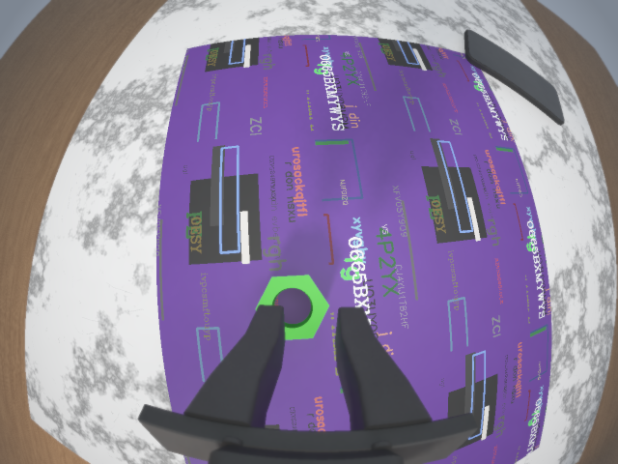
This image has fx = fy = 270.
What's the depth of the phone at pixel (x=513, y=74) in this frame?
Answer:
7.7 inches
Length of the straight line joining the nut at pixel (x=314, y=295) and the phone at pixel (x=513, y=74)?
Answer:
12.1 inches
Please identify which of the surface at (x=266, y=7) and the nut at pixel (x=314, y=295) is nearest the camera.
Answer:
The nut at pixel (x=314, y=295)
Which is nearer in depth, the surface at (x=490, y=52) or the surface at (x=325, y=239)?
Answer:
The surface at (x=325, y=239)
Relative to the camera, is the surface at (x=493, y=251) farther off than the surface at (x=72, y=113)?
Answer:
No
